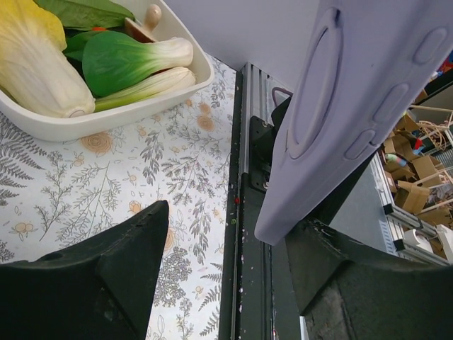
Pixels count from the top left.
Tell me the sideways offset of the white tray at x=44, y=127 relative to the end effector. Give it in cm.
Should be 20.8 centimetres left.
how far sideways is the lilac phone case at x=375, y=52 from the tool tip
Give it in cm.
About 3.8 centimetres right, I think.
Report the distance the white tray at x=44, y=127 lies ahead of the fingertips along the gripper's heading. Give it in cm.
Roughly 15.8 centimetres ahead of the tips.
